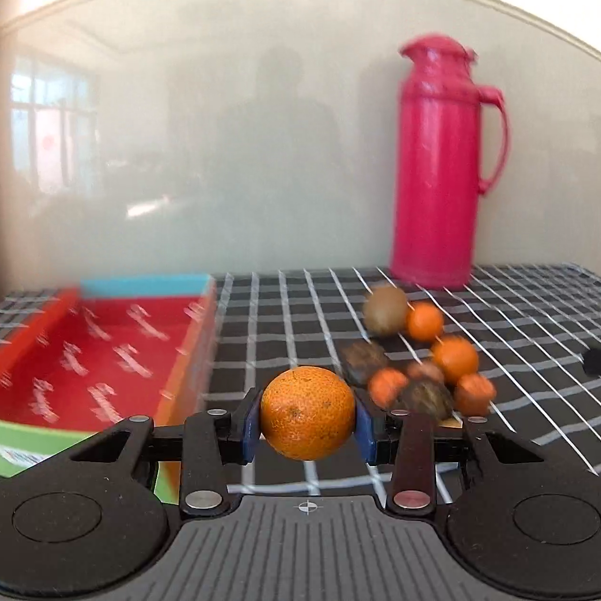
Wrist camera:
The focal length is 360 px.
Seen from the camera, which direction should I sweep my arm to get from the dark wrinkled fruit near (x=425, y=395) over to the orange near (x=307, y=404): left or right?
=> left
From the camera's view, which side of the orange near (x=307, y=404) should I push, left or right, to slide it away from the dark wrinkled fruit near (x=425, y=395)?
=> right
